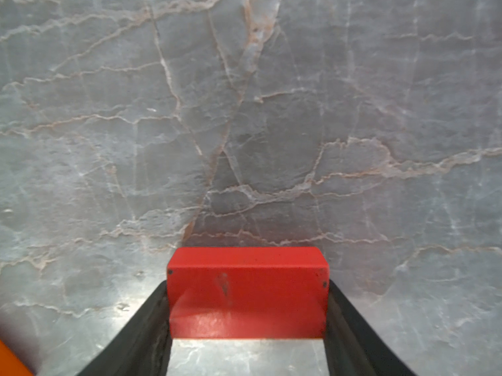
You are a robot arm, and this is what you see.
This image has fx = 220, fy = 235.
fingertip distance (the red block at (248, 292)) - 17 mm
